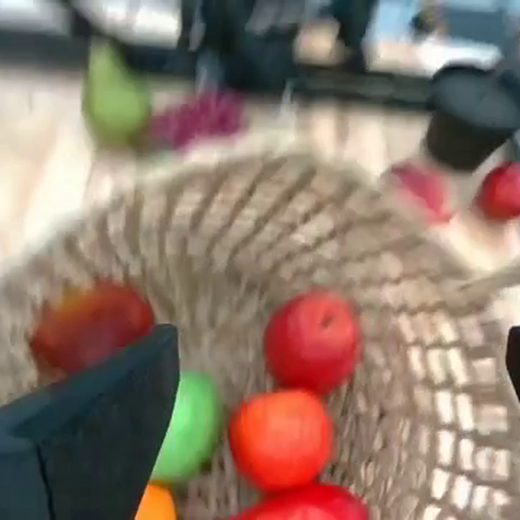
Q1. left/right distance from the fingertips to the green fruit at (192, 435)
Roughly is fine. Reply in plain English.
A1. 8 centimetres left or so.

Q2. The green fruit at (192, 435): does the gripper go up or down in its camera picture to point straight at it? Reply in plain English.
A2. Should be down.

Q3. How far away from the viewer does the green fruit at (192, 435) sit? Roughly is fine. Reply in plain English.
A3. It's 30 centimetres away.

